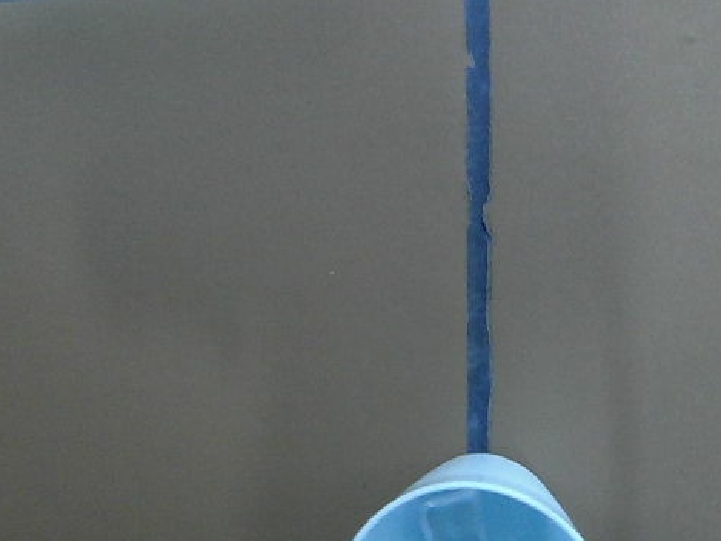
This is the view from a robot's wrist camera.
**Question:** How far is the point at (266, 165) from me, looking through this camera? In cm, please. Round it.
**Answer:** 29 cm

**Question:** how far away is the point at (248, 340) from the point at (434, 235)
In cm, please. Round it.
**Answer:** 9 cm

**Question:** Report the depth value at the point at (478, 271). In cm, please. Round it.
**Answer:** 27 cm

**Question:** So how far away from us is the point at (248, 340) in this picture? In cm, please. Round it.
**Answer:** 29 cm

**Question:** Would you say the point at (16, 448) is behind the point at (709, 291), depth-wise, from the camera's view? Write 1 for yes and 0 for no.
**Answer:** 1

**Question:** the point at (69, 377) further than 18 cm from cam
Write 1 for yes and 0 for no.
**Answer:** 1

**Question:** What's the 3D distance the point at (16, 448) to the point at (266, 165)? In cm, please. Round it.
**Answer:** 16 cm

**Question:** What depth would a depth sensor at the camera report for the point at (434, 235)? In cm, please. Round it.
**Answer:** 28 cm

